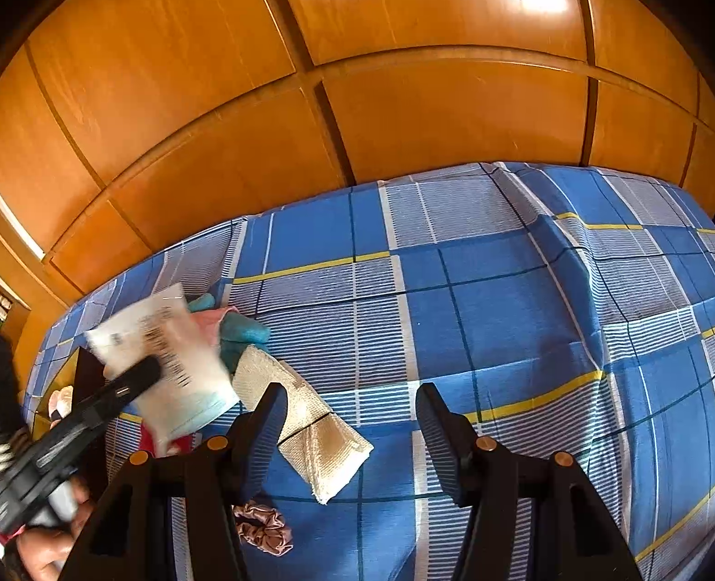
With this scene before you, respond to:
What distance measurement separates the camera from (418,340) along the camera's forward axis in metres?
0.199

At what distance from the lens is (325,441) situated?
0.141 metres

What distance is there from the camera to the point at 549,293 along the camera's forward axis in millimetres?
190

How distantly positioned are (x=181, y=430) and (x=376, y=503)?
0.461 feet

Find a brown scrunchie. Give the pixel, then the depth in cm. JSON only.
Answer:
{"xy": [265, 529], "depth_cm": 11.8}

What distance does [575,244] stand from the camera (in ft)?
0.625

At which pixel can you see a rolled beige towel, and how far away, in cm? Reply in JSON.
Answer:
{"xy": [307, 423], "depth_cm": 15.5}

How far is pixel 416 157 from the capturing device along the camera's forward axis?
340 mm

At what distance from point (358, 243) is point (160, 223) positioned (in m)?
0.362

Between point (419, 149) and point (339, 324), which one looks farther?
point (419, 149)

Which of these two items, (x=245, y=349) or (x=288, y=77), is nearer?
(x=245, y=349)

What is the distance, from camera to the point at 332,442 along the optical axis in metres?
0.139

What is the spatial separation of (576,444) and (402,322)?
0.154 metres

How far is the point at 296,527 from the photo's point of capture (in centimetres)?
12.9

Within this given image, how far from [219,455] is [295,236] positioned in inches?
10.21

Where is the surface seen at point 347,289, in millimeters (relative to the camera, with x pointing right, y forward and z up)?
(-8, 243, 1)

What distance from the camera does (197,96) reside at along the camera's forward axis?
245 mm

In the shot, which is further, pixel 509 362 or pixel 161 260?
pixel 161 260

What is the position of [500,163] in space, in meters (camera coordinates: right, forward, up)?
(0.187, 0.311, 0.170)
